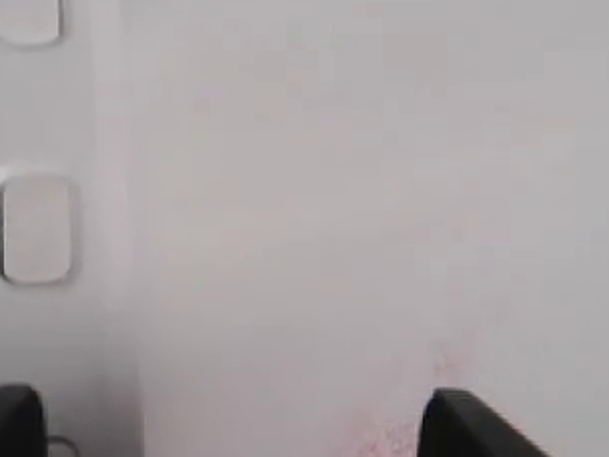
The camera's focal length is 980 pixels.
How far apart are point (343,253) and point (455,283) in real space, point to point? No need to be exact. Around 2 centimeters.
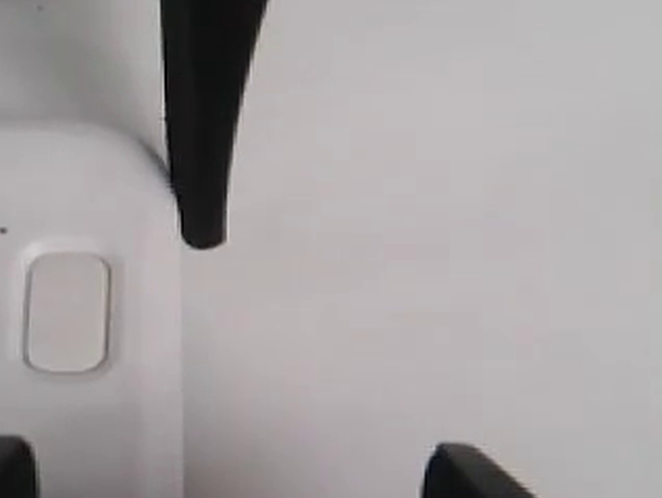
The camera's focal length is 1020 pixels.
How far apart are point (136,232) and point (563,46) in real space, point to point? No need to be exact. Around 10 centimeters.
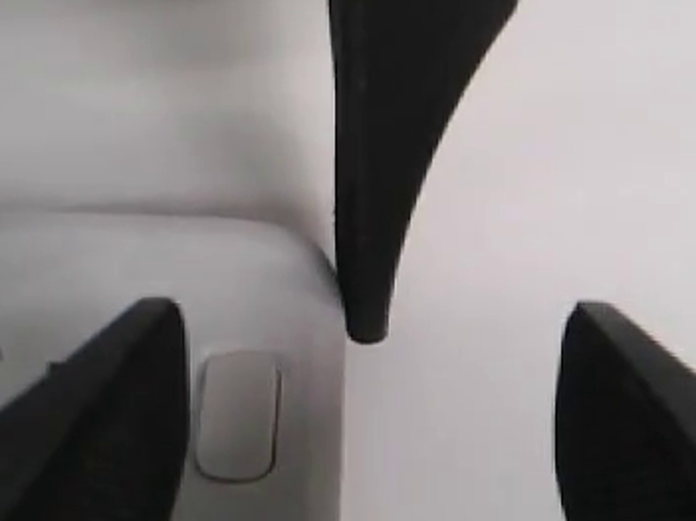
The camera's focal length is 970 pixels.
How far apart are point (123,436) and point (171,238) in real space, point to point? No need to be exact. Around 6 centimeters.
